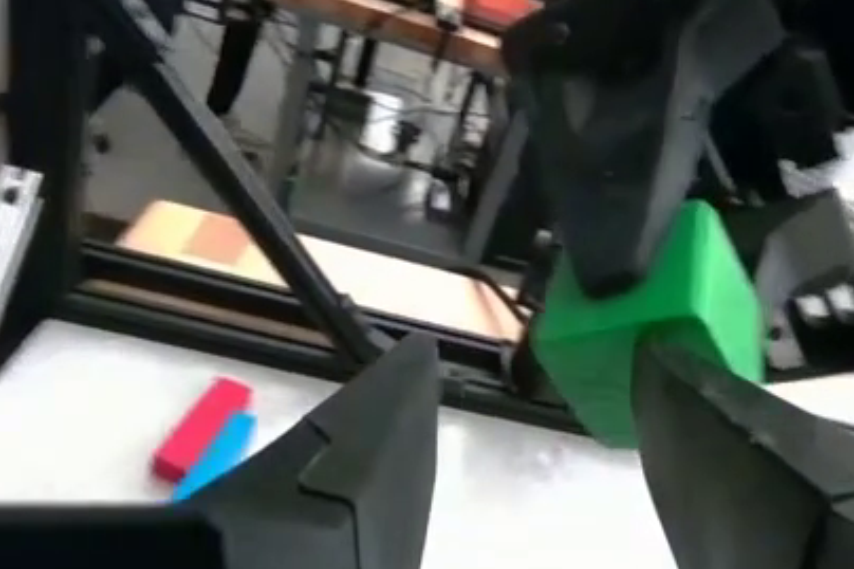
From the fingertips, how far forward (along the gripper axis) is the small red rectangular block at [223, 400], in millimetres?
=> 269 mm
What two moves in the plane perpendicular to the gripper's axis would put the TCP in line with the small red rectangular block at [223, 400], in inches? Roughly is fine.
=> 6 in to the left; 7 in down
